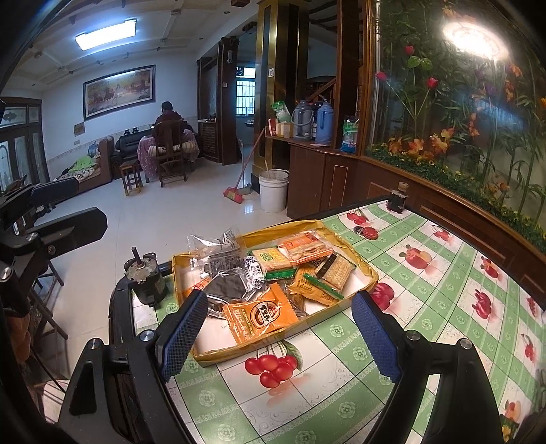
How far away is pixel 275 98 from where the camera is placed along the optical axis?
178.7 centimetres

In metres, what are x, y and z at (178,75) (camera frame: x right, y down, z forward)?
(-2.332, -3.711, 3.430)

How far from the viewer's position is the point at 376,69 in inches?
39.53

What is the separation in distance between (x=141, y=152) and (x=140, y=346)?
141.09 inches

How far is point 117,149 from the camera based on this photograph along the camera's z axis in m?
3.390

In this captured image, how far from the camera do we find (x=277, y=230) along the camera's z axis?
0.396 metres

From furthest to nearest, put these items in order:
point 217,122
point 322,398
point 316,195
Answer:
1. point 217,122
2. point 316,195
3. point 322,398

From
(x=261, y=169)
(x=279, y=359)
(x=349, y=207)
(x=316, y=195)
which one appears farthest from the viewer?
(x=261, y=169)

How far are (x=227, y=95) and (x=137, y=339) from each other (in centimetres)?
394.3

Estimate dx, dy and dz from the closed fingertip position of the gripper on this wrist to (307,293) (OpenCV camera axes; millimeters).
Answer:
(39, 45, 159)

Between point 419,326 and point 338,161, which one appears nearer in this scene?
point 419,326

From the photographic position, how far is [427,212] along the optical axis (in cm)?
106.1

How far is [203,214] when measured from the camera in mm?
2074

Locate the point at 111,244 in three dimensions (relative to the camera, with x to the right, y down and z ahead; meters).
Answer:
(-1.637, 0.085, 1.572)

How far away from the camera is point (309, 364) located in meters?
0.223

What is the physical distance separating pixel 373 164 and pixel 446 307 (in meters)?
1.241

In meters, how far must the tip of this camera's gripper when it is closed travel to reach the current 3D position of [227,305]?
0.158

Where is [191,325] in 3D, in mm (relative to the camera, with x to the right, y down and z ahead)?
(-42, 43, 88)

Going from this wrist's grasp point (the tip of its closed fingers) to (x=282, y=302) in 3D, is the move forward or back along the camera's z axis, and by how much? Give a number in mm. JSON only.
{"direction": "forward", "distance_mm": 135}

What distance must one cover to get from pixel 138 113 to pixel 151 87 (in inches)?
27.22

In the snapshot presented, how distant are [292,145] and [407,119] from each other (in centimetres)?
96.0

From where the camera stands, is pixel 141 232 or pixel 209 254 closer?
pixel 209 254

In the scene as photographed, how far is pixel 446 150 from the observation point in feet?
2.823

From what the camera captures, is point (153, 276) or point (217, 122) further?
point (217, 122)

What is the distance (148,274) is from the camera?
0.265 meters

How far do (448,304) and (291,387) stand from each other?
1.058 feet

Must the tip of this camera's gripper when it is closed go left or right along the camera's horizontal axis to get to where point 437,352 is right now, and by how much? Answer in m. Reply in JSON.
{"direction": "right", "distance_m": 0.064}
